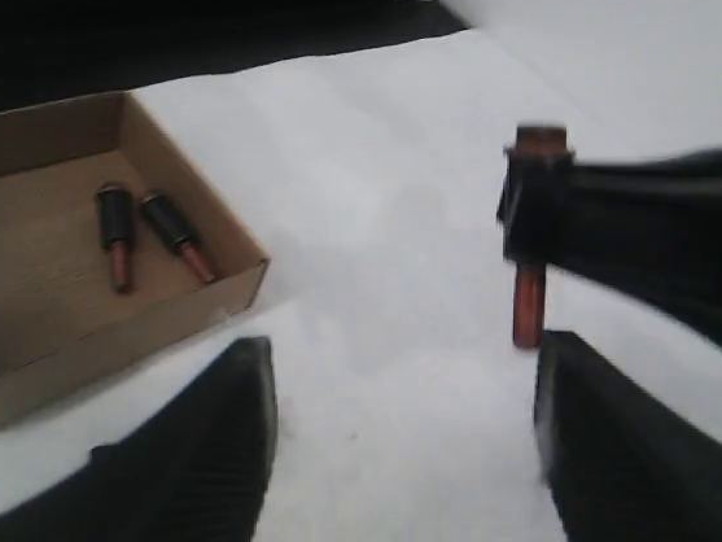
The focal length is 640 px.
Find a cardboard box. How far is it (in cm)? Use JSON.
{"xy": [58, 331], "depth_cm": 33.8}
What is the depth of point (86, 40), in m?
0.498
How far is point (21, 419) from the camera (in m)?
0.303
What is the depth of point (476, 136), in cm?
61.4
